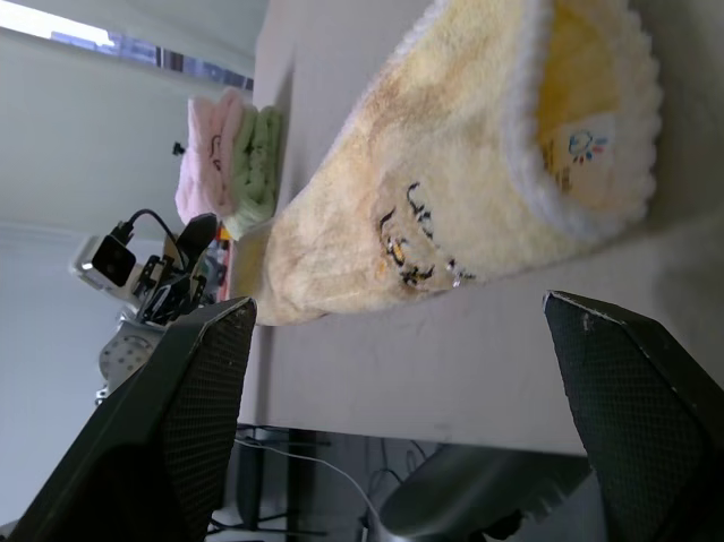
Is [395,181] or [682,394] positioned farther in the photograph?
[395,181]

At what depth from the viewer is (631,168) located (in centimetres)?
10.1

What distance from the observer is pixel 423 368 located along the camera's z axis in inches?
7.71

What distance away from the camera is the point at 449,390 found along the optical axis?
0.18m

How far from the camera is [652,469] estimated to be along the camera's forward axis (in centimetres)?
6.8

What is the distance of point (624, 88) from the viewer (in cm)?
10.2

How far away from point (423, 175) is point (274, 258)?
0.754ft

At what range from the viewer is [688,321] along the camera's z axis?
0.10 m

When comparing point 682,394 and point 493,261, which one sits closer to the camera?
point 682,394

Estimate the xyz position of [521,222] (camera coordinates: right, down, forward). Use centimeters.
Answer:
(3.9, -1.2, 11.0)

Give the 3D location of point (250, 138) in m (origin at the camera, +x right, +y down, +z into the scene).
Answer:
(-0.133, -0.159, 0.534)

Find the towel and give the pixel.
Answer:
(452, 192)

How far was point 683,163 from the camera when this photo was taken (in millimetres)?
99

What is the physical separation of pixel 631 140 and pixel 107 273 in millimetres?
512

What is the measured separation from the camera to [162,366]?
0.07 metres

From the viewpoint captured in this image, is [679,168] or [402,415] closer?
[679,168]

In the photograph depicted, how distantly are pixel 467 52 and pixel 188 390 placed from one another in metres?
0.12

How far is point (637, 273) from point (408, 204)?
0.223 ft
